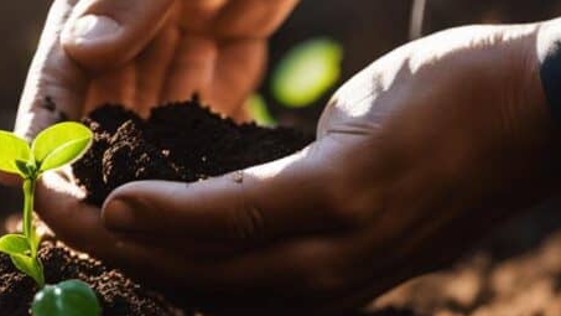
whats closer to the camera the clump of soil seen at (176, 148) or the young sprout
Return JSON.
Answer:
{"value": "young sprout"}
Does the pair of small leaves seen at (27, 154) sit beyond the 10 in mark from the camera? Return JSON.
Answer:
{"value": true}
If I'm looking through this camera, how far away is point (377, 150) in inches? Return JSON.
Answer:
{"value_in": 21}
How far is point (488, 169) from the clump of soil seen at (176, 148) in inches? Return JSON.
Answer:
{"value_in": 4}
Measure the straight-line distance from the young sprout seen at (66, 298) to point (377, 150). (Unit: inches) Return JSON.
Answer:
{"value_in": 5}
